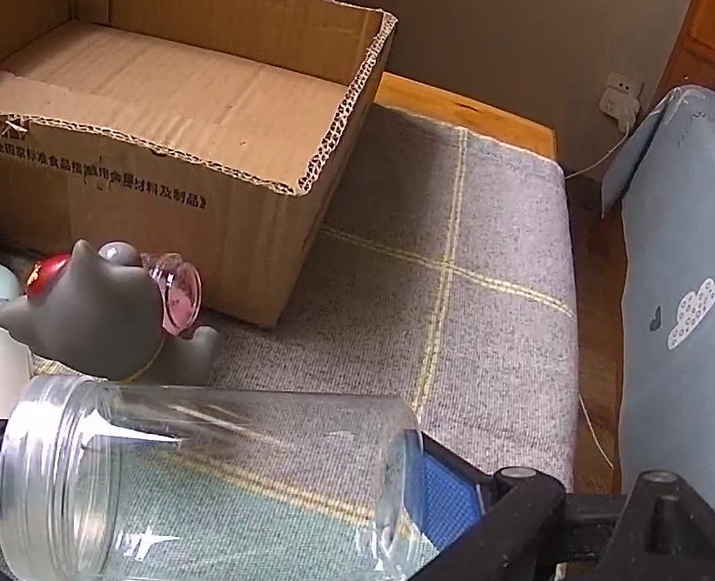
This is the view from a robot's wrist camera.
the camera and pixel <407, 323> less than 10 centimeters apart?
No
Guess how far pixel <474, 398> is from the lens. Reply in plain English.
Pixel <474, 398> has a depth from the camera of 28.5 centimeters.
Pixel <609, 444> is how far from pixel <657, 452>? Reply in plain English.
Measured in 3D, the distance from pixel <657, 452> to pixel <609, 444> is 18.4 centimeters.
